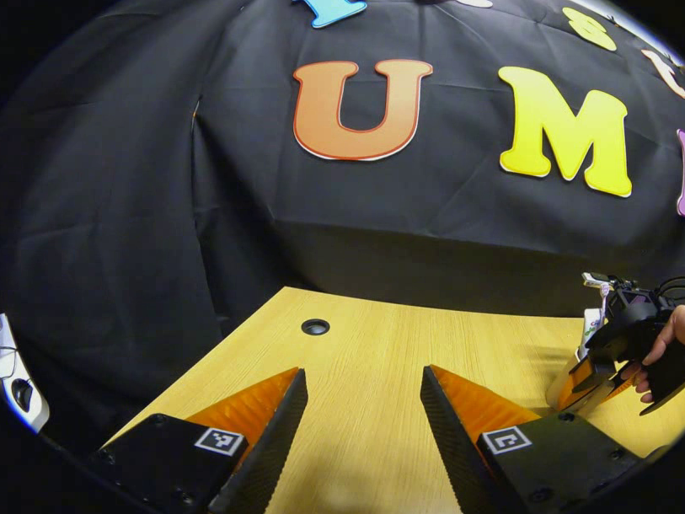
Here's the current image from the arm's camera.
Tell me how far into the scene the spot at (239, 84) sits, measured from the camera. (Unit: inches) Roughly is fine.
Approximately 18 inches.
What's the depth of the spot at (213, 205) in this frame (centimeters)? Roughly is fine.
The spot at (213, 205) sits about 57 centimeters away.
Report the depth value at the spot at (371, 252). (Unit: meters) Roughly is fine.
0.54 meters from the camera.
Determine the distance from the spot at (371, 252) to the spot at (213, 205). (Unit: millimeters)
Around 383 millimeters, point to point.
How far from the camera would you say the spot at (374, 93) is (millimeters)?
418 millimeters or so.
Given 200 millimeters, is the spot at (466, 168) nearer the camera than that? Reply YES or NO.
NO
